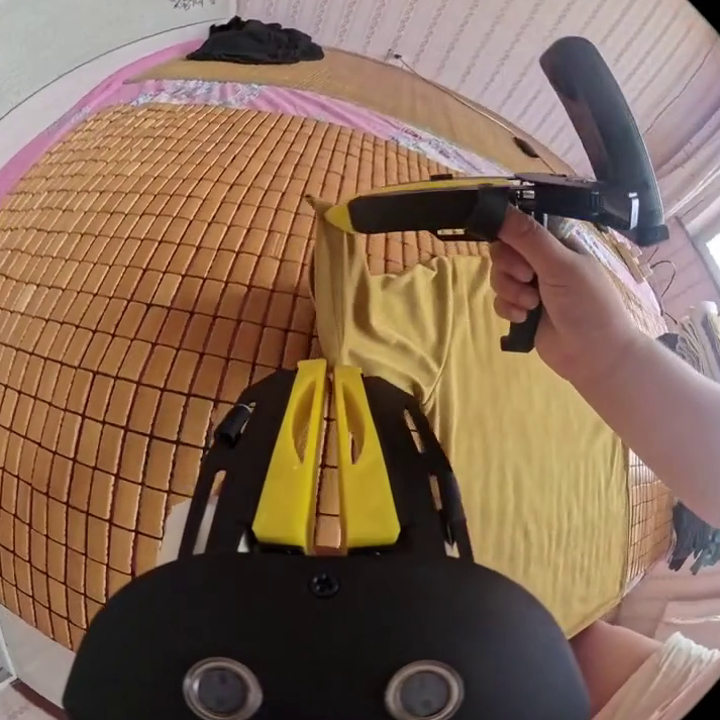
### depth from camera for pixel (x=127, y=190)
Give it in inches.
about 9.8in

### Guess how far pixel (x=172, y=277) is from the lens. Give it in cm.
about 23.5cm

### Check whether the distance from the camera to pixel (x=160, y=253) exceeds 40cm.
no

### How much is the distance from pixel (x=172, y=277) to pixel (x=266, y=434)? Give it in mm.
about 244mm

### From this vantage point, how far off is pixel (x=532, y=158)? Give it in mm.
about 884mm

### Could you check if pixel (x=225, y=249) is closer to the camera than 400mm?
yes

